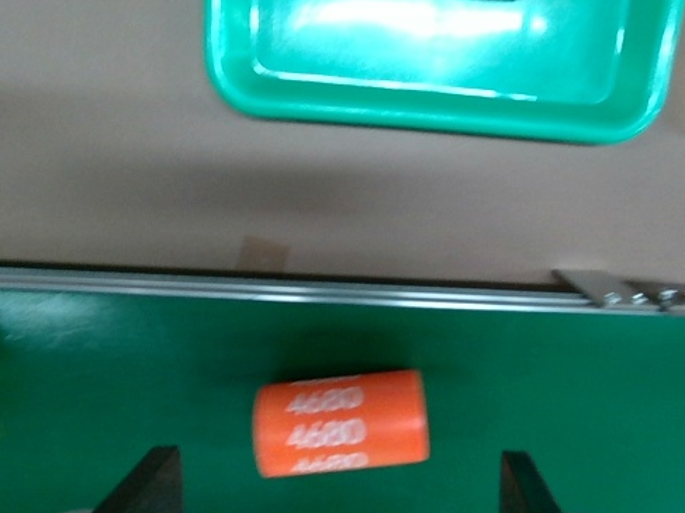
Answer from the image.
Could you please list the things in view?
Orange cylinder, green tray, metal rail, gripper fingers

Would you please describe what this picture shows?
An orange cylinder with white numbers lies on a green surface between two dark gripper fingers, with a metal rail and a shiny green tray beyond it.

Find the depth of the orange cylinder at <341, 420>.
253mm

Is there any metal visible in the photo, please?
Yes, there is.

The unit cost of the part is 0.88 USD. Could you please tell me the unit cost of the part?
0.88 USD

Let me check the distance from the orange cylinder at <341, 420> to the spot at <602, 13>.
266mm

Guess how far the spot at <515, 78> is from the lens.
312mm

